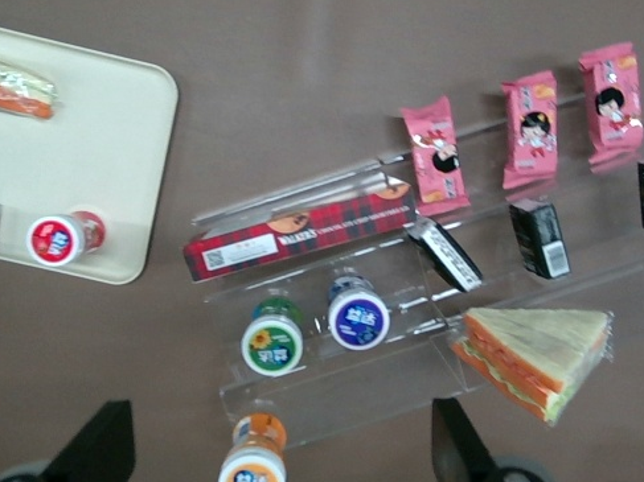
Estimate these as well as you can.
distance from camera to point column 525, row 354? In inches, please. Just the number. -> 16.3
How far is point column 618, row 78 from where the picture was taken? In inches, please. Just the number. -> 21.5
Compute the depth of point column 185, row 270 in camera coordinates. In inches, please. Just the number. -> 24.7
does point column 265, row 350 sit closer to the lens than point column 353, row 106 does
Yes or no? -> Yes
